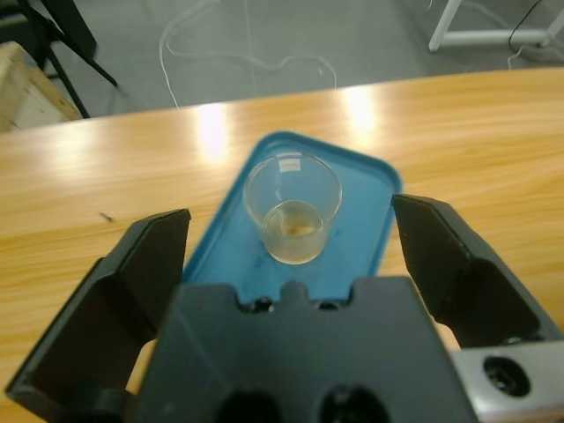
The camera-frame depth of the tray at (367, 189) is 11 in.
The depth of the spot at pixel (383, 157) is 12 in.
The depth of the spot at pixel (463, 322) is 3 in.
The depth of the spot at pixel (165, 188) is 12 in.
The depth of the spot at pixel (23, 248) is 11 in.
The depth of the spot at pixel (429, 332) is 2 in.
